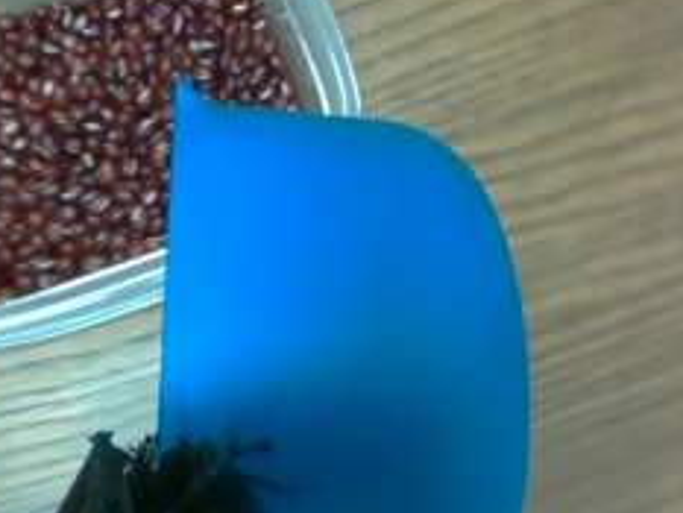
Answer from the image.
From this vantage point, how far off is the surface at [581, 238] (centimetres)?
About 35.2 centimetres.

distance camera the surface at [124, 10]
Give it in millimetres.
Depth: 299 millimetres.

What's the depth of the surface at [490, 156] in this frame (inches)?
About 13.8 inches from the camera.

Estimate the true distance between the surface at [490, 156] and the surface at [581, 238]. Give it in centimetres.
4.2 centimetres

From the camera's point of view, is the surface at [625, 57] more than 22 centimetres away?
Yes

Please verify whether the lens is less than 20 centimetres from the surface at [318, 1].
No

